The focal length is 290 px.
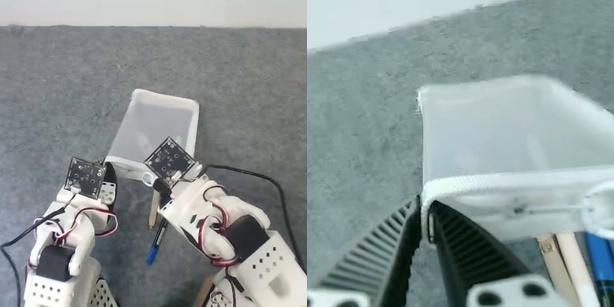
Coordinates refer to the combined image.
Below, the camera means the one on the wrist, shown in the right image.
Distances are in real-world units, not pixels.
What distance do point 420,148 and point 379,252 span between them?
0.21 metres

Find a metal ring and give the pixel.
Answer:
(610, 231)

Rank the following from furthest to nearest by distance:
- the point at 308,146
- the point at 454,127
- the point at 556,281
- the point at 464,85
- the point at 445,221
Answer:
the point at 464,85, the point at 308,146, the point at 454,127, the point at 556,281, the point at 445,221

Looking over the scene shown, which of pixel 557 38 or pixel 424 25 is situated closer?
pixel 557 38

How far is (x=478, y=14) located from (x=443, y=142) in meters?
0.28

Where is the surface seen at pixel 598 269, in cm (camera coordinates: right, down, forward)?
(9.7, 8.2, 20.8)

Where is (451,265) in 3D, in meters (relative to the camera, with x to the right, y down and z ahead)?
(-0.003, 0.034, 0.087)

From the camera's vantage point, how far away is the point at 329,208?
0.26m

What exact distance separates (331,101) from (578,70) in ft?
0.98

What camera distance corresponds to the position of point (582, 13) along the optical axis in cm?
42.6

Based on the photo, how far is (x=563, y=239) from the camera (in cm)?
21.4

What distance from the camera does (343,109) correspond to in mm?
338

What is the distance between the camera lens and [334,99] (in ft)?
1.15

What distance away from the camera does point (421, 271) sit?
0.21 meters

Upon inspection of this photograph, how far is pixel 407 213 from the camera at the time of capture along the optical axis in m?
0.11

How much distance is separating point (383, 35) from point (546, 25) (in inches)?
9.28

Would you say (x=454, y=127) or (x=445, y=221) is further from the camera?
(x=454, y=127)

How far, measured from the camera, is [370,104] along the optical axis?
1.114ft
